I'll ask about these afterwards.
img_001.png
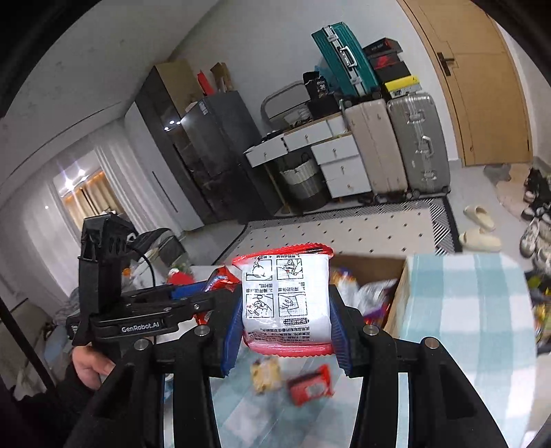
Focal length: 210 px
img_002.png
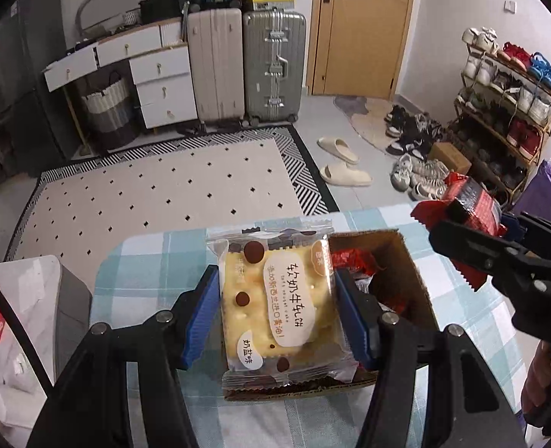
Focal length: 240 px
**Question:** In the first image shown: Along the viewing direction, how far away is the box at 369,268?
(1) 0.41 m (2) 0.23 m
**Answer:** (1) 0.41 m

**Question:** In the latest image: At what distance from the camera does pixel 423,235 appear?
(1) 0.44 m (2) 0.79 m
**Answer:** (1) 0.44 m

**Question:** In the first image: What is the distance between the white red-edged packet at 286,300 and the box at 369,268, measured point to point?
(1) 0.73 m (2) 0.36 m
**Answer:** (2) 0.36 m

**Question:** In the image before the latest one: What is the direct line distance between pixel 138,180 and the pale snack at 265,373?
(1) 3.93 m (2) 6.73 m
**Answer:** (1) 3.93 m

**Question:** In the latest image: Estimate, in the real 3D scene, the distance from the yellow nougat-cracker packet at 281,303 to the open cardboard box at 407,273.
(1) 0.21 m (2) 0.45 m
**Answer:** (1) 0.21 m

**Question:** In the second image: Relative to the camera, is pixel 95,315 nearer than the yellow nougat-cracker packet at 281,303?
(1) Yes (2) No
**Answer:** (2) No

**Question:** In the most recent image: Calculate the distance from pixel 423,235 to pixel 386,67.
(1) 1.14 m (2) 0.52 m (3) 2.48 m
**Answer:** (3) 2.48 m

